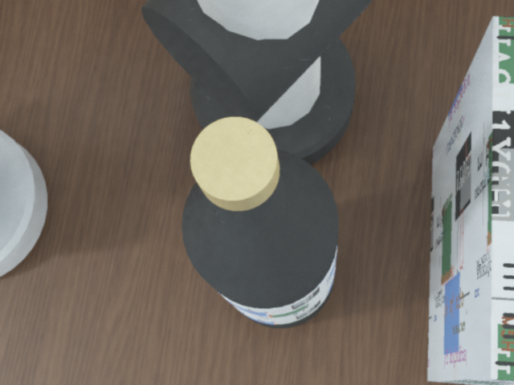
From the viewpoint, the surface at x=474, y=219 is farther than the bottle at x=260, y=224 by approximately 0.076 meters.
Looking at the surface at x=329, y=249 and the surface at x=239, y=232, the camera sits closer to the surface at x=239, y=232.
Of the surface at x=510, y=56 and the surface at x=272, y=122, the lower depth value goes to the surface at x=510, y=56.
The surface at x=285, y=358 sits 0.556 meters from the camera.
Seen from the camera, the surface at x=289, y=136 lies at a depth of 0.557 meters.
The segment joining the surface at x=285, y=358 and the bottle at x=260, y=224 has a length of 0.258 meters.
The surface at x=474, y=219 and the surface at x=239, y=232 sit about 0.131 meters from each other.
